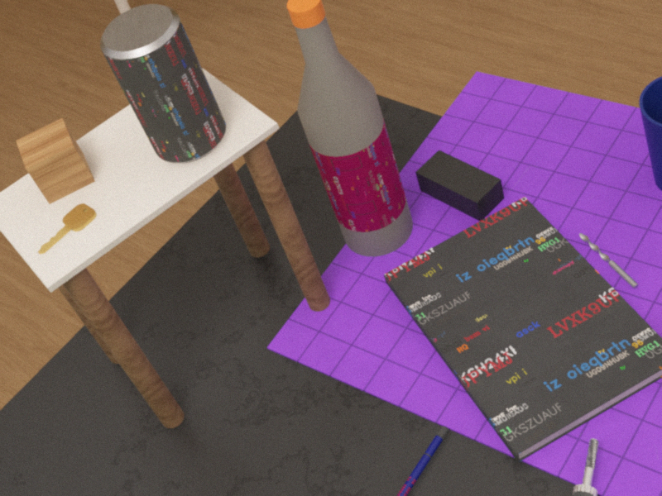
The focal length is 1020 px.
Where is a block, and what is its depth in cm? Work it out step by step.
Position in the image: (460, 185)
Edge pixels: (422, 165), (498, 204)
Span in the image = √((498 − 422)² + (204 − 165)²) = 85 px
Physical span ≈ 9.3 cm
Distance = focal length × physical span ÷ span in the image = 1020 × 9.3 ÷ 85 = 111.6 cm
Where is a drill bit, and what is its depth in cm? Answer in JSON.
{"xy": [611, 262], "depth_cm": 98.7}
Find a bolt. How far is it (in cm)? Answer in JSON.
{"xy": [588, 472], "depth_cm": 84.6}
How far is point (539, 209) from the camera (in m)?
1.062
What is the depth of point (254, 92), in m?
2.445
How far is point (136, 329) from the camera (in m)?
1.098
